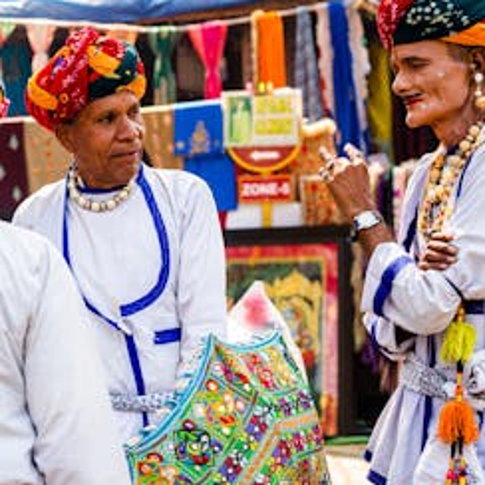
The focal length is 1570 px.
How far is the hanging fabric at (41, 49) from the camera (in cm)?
1171.9
